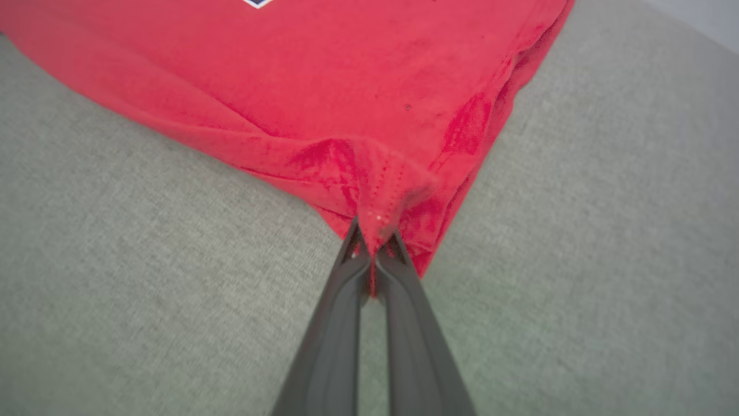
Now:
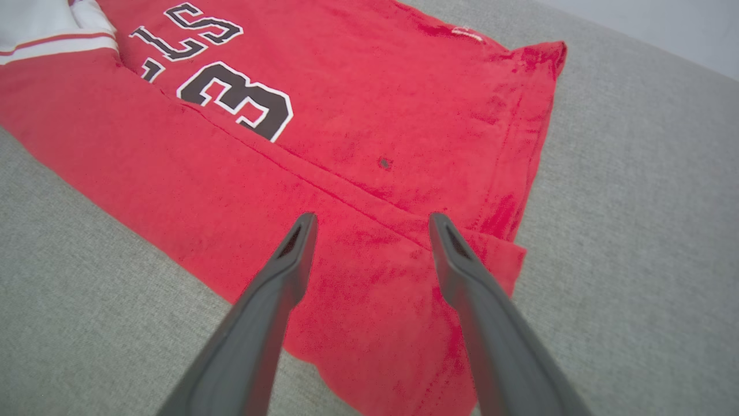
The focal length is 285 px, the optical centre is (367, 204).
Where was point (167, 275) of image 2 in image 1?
[118, 195]
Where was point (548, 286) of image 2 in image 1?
[544, 253]
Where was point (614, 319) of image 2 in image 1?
[612, 297]
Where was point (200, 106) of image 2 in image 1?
moved
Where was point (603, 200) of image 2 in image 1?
[617, 170]
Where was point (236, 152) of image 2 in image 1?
moved
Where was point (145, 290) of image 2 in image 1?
[92, 209]
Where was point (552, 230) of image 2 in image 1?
[556, 194]
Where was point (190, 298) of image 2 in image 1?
[141, 222]
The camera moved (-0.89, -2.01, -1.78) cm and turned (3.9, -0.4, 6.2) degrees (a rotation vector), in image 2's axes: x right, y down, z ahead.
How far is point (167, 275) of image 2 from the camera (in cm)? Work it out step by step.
Match in image 1: (118, 195)
Lens distortion: small
With the camera's turn undone = (118, 195) rotated by (-3.9, 0.4, -6.2) degrees = (122, 241)
Parallax in x = 122 - 167 = -45 px
Pixels from centre = 122 - 367 = -245 px
Depth = (focal length * move right - pixels from centre * move ahead) / parallax = (285 * (-0.89) - (-245) * (-1.78)) / (-45) = (-253.65 - 436.1) / (-45) = -689.75 / (-45) = 15.3 cm
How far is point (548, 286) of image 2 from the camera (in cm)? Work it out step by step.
Match in image 1: (544, 253)
Lens distortion: small
With the camera's turn undone = (544, 253) rotated by (-3.9, 0.4, -6.2) degrees = (554, 253)
Parallax in y = 253 - 286 = -33 px
Pixels from centre = 253 - 204 = 49 px
Depth = (focal length * move down - pixels from centre * move ahead) / parallax = (285 * (-2.01) - 49 * (-1.78)) / (-33) = (-572.85 - (-87.22)) / (-33) = -485.63 / (-33) = 14.7 cm
